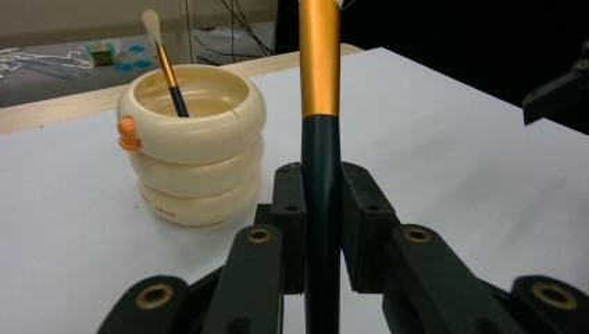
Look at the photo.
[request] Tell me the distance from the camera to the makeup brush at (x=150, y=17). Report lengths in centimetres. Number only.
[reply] 21.5
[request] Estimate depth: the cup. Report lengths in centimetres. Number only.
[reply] 19.1
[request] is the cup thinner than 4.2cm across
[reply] no
